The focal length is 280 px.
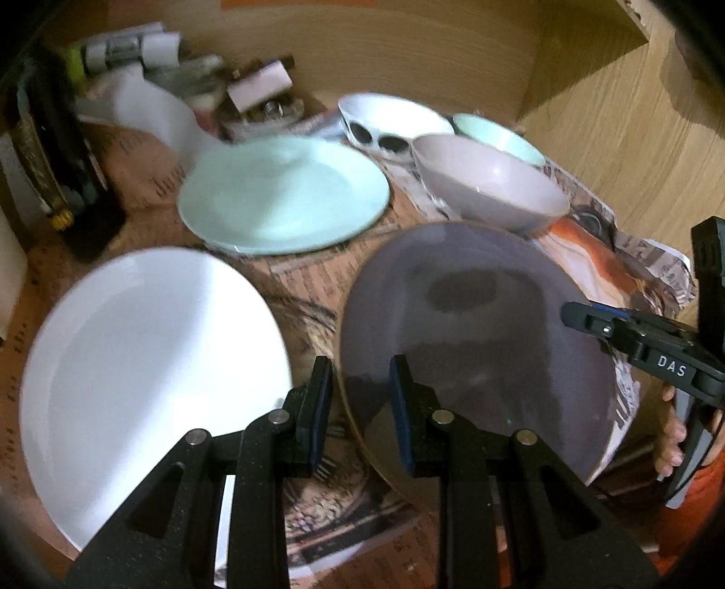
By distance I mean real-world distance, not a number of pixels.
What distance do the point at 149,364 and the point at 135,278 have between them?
61 millimetres

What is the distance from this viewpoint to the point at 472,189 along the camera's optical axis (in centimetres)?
16.8

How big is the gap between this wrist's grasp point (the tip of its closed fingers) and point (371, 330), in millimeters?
17

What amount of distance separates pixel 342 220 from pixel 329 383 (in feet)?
0.45

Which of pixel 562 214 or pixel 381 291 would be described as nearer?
pixel 381 291

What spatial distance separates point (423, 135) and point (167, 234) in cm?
24.9

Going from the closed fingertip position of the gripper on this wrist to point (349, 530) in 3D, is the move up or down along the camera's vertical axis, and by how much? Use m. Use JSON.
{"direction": "down", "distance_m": 0.071}

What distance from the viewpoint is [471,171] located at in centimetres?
26.8

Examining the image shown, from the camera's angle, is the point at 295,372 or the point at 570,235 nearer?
the point at 295,372

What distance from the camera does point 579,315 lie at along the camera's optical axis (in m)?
0.15

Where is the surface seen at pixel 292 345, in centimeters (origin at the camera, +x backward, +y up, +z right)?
(-14.3, -2.8, -3.7)

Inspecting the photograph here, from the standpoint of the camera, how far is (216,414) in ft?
0.37

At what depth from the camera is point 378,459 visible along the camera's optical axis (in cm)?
9.6

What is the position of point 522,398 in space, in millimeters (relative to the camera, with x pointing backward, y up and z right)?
(-137, -63, 95)

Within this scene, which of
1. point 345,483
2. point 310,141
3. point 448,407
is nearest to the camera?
point 345,483

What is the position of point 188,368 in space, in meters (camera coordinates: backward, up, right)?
(-0.124, -0.041, -0.093)

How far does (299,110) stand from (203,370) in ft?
1.00

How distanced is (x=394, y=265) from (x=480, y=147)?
0.21 meters

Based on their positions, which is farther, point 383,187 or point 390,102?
point 390,102

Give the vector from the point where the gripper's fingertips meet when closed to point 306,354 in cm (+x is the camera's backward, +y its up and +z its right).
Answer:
(-1.0, 0.3, -2.8)

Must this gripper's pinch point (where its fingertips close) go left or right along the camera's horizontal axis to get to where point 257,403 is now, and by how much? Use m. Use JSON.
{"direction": "left", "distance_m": 0.047}

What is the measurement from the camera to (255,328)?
0.425 ft

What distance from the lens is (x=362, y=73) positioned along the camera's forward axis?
1.023 ft

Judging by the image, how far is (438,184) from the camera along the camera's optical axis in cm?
19.4

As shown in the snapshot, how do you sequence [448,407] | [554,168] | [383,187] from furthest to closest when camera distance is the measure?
[554,168], [383,187], [448,407]

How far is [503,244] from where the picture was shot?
0.17m

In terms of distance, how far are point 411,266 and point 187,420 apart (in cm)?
14.9
